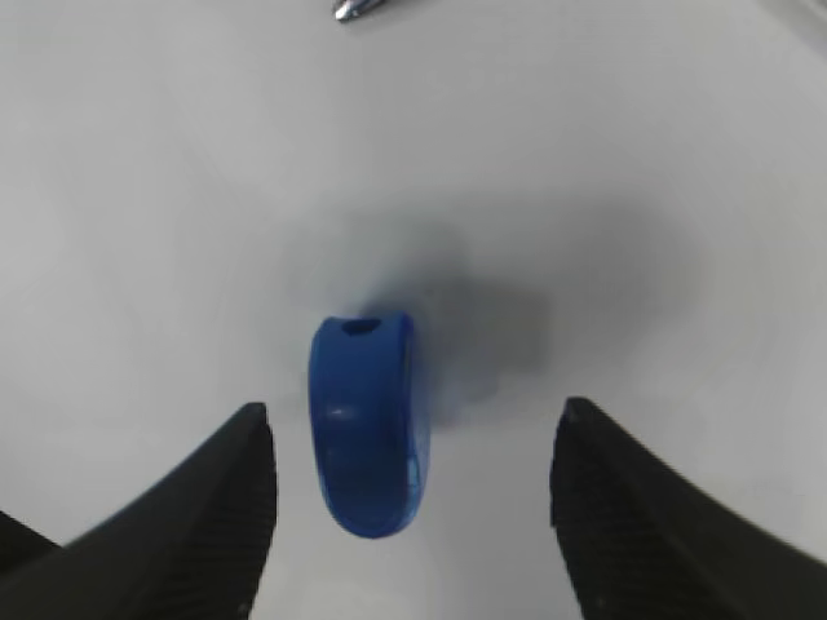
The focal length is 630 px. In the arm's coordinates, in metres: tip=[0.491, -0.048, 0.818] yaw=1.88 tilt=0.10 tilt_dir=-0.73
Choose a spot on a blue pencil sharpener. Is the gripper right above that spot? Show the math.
Blue pencil sharpener: pixel (366, 421)
Spot straight below the gripper: (410, 418)
Offset right in the image ~ -0.008 m
Offset up in the image ~ 0.002 m
Image right, in the arm's axes = (cos(yaw), sin(yaw)) = (cos(1.88), sin(1.88)) = (-0.304, 0.953)
Image up, in the arm's axes = (-sin(yaw), cos(yaw)) = (-0.953, -0.304)
Move = offset right * image right + offset up * image up = -0.008 * (-0.304, 0.953) + 0.002 * (-0.953, -0.304) = (0.001, -0.008) m
Goal = tip + move = (0.491, -0.048) + (0.001, -0.008) = (0.492, -0.056) m
Distance to move = sqrt(0.001**2 + (-0.008)**2) = 0.008 m
Lined up (within 0.02 m)? 0.008 < 0.02, so yes
